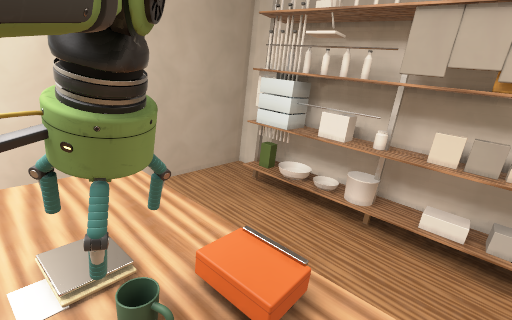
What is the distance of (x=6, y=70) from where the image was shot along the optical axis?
172.5 centimetres

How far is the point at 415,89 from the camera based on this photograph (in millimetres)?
2181

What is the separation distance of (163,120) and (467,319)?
107.40 inches

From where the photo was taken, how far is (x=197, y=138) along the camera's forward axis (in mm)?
3081

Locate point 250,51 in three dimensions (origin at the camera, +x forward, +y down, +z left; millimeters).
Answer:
(3327, -1336, 68)

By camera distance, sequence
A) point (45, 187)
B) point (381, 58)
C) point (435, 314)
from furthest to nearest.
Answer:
point (381, 58) > point (435, 314) > point (45, 187)

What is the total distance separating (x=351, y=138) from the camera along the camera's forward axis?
2380 mm

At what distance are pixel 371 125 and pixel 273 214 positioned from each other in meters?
1.194

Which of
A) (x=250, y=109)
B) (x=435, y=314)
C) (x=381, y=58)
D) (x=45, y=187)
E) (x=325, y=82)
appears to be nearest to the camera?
(x=45, y=187)

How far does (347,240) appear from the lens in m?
2.136

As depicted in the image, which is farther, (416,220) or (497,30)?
(416,220)

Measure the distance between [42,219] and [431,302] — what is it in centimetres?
195.1

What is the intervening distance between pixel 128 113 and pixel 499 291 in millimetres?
2464

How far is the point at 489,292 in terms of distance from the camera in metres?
1.743

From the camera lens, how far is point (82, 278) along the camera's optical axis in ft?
1.486

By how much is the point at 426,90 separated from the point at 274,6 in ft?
5.155

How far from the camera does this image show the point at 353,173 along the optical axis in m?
2.361

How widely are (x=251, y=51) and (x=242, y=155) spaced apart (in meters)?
1.334

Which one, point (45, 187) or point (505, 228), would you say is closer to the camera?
point (45, 187)

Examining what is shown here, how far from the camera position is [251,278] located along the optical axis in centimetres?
42.7

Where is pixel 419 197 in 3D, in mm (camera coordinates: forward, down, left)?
(2289, 318, -1385)

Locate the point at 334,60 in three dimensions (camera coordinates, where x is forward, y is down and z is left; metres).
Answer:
(2.562, -0.944, -0.745)

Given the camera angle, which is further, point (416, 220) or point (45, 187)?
point (416, 220)
